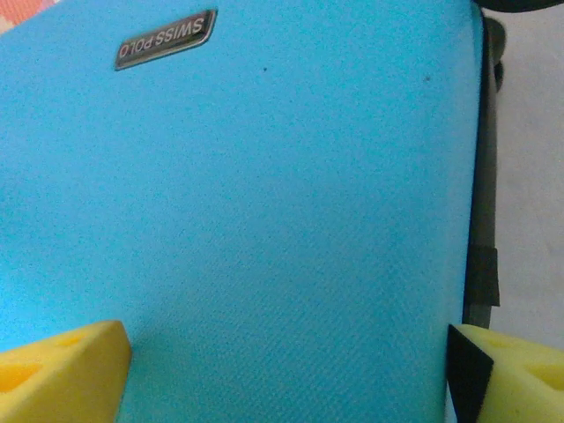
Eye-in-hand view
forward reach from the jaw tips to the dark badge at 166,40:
10.7 centimetres.
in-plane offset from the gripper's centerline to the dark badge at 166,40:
Left by 5.3 centimetres, up by 7.4 centimetres.
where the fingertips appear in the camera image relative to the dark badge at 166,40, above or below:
Below.
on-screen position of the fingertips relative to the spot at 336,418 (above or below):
Above.
